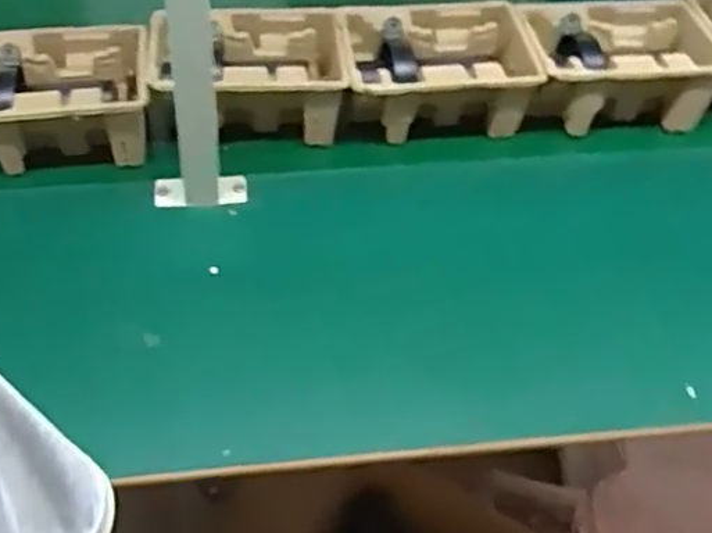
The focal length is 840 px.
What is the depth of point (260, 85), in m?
0.947
